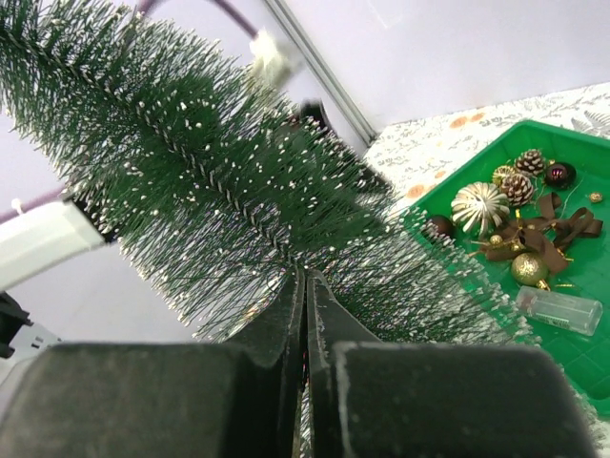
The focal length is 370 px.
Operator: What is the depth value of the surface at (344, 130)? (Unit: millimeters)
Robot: about 1018 mm
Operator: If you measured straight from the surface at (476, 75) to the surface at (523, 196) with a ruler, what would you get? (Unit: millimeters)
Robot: about 331 mm
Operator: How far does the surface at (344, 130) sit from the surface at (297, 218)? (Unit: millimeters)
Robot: about 912 mm
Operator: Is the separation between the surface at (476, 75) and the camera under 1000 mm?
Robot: yes
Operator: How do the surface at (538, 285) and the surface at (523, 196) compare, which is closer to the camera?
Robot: the surface at (538, 285)
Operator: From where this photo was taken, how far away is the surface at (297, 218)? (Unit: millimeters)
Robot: about 155 mm
